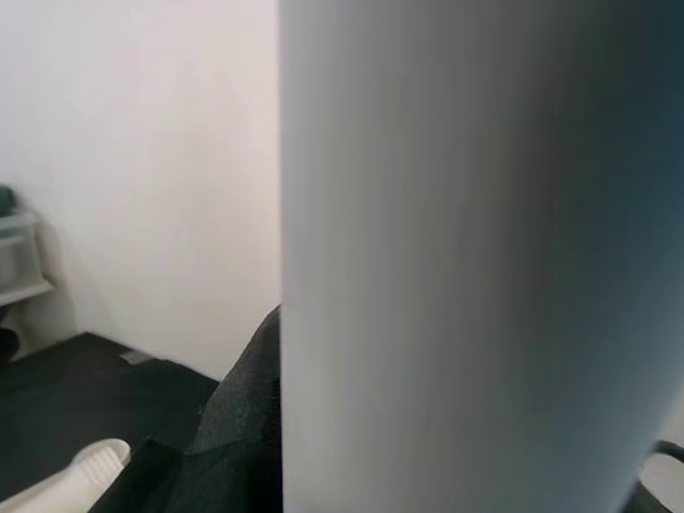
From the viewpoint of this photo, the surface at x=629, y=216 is 8 centimeters away.
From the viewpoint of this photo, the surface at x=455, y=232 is 7 centimeters away.
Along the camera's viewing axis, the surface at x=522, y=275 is 7 centimeters out.
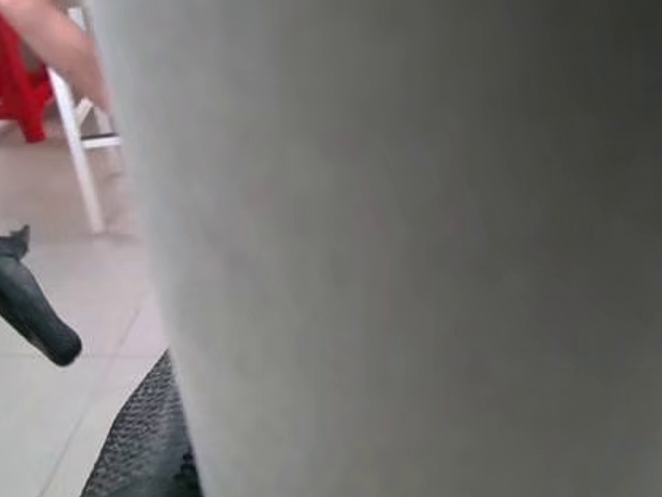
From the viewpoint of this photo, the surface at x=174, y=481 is 7 centimeters away.
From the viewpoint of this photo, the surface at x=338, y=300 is 5 centimeters away.
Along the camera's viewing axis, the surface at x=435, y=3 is 4 centimeters out.
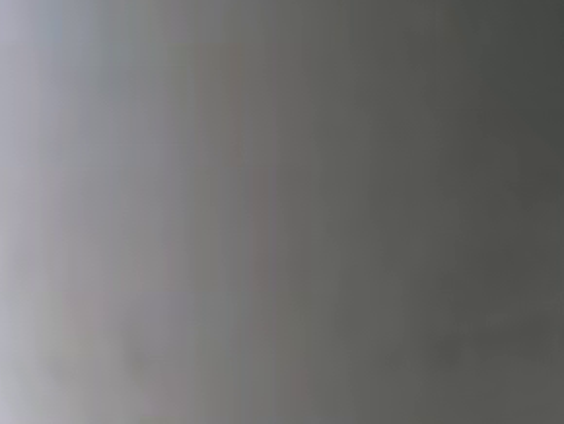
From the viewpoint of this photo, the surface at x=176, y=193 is 4 centimeters away.
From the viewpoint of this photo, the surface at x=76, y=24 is 4 centimeters away.
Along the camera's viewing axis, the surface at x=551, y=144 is 4 centimeters out.
